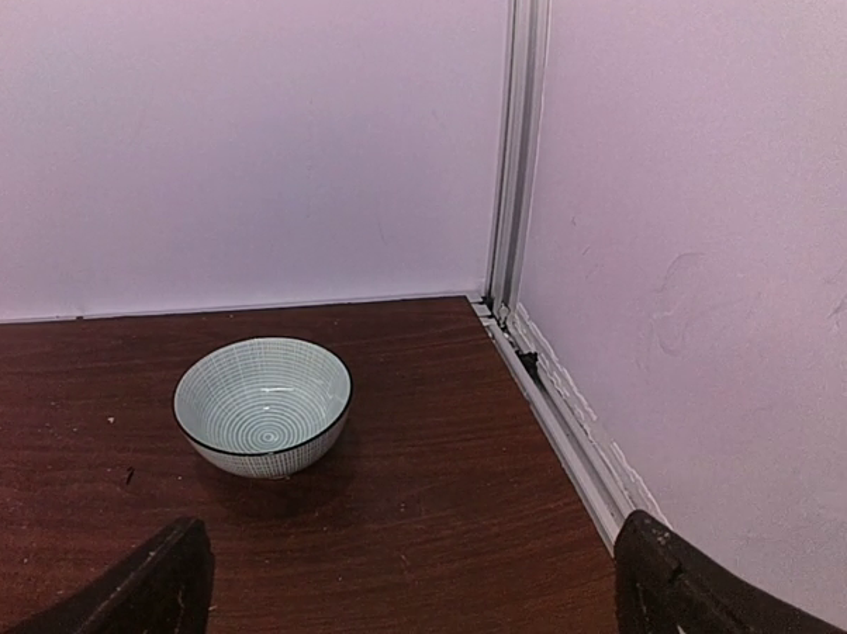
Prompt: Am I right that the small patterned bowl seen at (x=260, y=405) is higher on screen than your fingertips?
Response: Yes

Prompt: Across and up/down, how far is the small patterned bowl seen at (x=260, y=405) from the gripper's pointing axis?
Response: Left: 9.9 cm, down: 10.5 cm

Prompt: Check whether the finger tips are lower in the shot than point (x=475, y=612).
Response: No

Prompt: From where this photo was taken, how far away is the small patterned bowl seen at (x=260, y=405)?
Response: Roughly 30.7 cm

